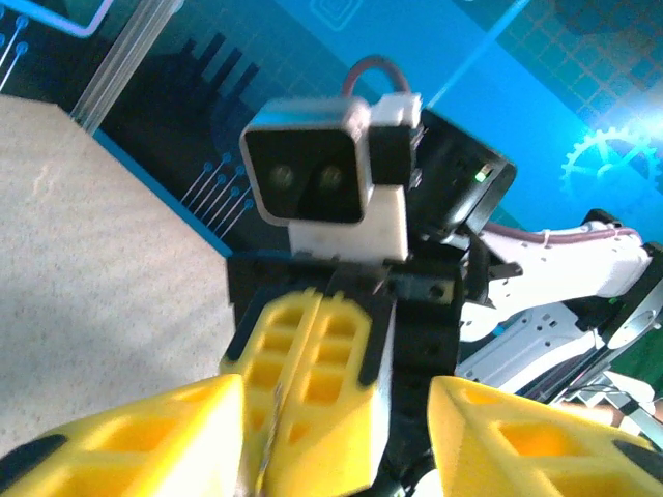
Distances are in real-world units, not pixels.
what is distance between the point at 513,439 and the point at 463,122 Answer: Approx. 71.9 centimetres.
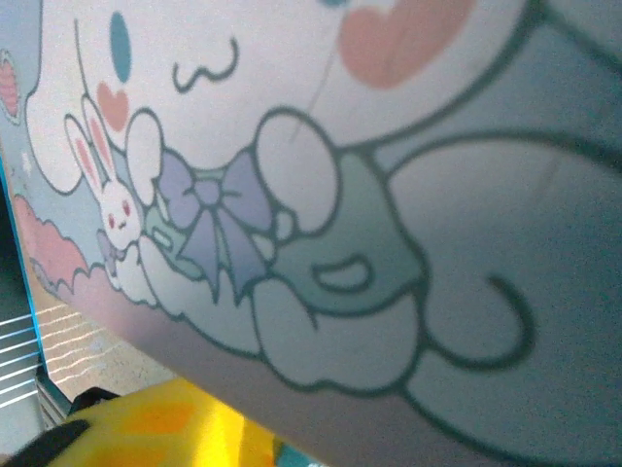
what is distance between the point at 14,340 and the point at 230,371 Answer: Approx. 58.8 centimetres.
